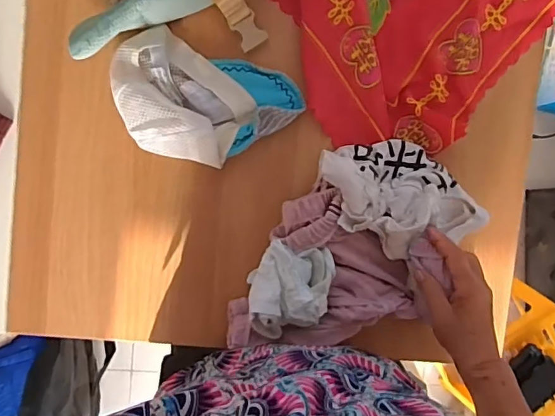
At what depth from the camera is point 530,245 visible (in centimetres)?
134.6

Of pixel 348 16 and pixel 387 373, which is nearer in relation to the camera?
pixel 387 373

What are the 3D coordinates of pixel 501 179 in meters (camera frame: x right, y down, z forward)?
(0.278, -0.036, 0.606)

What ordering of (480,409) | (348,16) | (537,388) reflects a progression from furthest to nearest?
(537,388), (348,16), (480,409)

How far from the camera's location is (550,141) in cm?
132.0

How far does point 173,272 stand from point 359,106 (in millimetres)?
293

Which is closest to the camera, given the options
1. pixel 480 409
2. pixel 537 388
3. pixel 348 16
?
pixel 480 409

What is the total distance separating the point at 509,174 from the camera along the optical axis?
0.603 m

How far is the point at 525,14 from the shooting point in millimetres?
591

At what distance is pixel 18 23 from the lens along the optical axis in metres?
0.578

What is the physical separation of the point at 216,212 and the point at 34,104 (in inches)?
9.23

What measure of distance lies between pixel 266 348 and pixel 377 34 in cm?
38.1

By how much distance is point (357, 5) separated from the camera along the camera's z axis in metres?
0.553

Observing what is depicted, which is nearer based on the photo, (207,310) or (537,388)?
(207,310)

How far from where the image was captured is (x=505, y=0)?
58.7 centimetres

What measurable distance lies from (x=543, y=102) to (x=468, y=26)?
0.848m

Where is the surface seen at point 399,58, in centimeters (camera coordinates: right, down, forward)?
(14.3, -17.5, 58.1)

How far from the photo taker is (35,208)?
0.585 meters

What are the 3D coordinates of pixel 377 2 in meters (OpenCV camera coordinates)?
(0.117, -0.241, 0.581)

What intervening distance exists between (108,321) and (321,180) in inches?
11.85

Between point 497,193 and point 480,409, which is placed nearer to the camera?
point 480,409

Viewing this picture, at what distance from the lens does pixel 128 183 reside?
1.923 feet

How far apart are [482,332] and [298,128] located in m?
0.300
